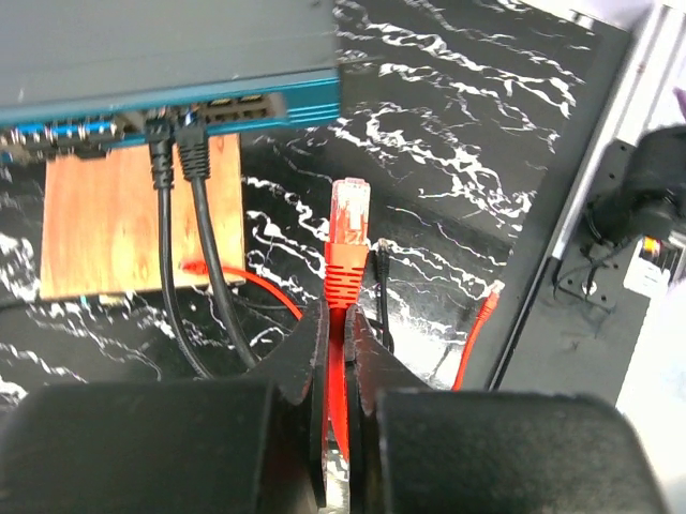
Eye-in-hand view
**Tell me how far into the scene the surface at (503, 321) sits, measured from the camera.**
It's about 46.4 cm away.

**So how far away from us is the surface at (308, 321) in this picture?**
Its depth is about 12.2 cm.

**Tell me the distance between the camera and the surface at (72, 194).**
Its depth is about 47.3 cm.

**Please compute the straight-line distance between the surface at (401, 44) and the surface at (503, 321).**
Estimated: 36.5 cm.

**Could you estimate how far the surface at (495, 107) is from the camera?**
Depth: 51.2 cm.

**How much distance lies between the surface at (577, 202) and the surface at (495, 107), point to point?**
Around 15.1 cm.

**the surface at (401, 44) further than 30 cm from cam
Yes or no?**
Yes.

